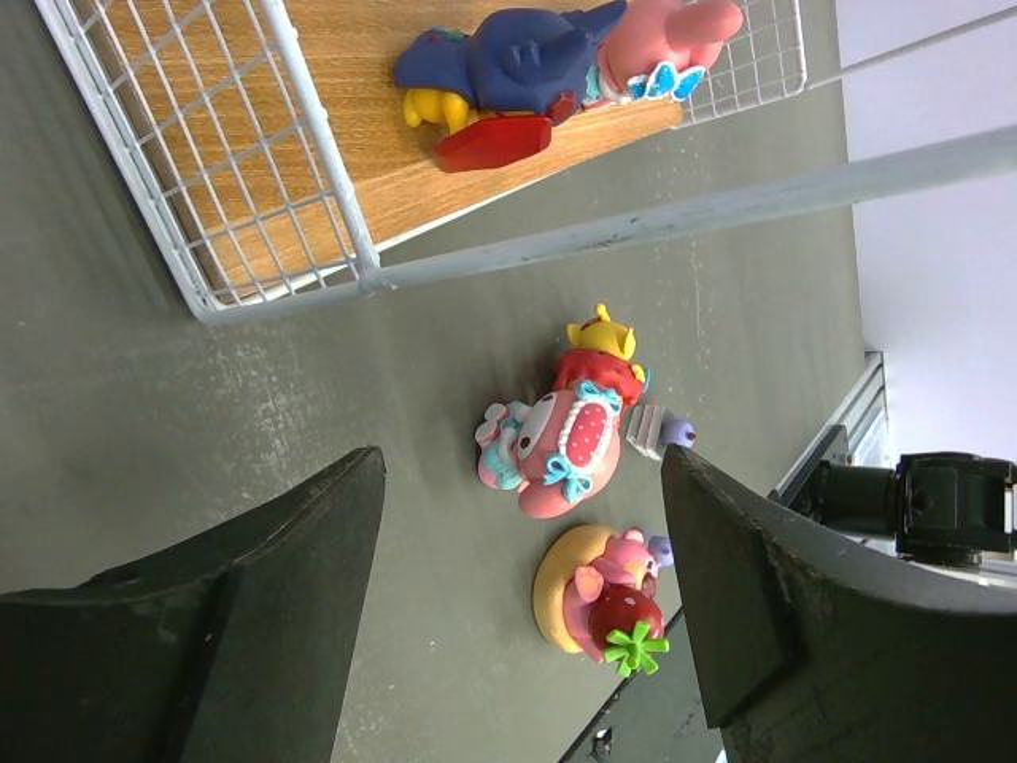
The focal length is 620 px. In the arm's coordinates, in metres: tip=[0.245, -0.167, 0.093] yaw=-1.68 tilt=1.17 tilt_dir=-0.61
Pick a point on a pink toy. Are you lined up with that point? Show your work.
Pink toy: at (558, 453)
Where the gripper would land if lowered vertically: (338, 453)
Gap right in the picture ~ 0.056 m
Gap up in the picture ~ -0.001 m
Picture right, in the arm's axes = (cos(yaw), sin(yaw)) = (cos(-1.68), sin(-1.68)) = (-0.109, -0.994)
Picture up, in the arm's axes = (-sin(yaw), cos(yaw)) = (0.994, -0.109)
Move = gap right * picture right + gap up * picture up = 0.056 * (-0.109, -0.994) + (-0.001) * (0.994, -0.109) = (-0.007, -0.056) m
Target = tip + move = (0.245, -0.167) + (-0.007, -0.056) = (0.238, -0.223) m
Length of the move = sqrt((-0.007)**2 + (-0.056)**2) = 0.056 m
Lined up (within 0.02 m)? 0.056 >= 0.02, so no
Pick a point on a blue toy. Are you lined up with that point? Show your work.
Blue toy: at (509, 54)
Where the gripper would land if lowered vertically: (338, 453)
Gap right in the picture ~ 0.010 m
Gap up in the picture ~ 0.113 m
Picture right, in the arm's axes = (cos(yaw), sin(yaw)) = (cos(-1.68), sin(-1.68)) = (-0.109, -0.994)
Picture up, in the arm's axes = (-sin(yaw), cos(yaw)) = (0.994, -0.109)
Move = gap right * picture right + gap up * picture up = 0.010 * (-0.109, -0.994) + 0.113 * (0.994, -0.109) = (0.111, -0.022) m
Target = tip + move = (0.245, -0.167) + (0.111, -0.022) = (0.356, -0.189) m
Length of the move = sqrt(0.111**2 + (-0.022)**2) = 0.113 m
Lined up (within 0.02 m)? 0.113 >= 0.02, so no
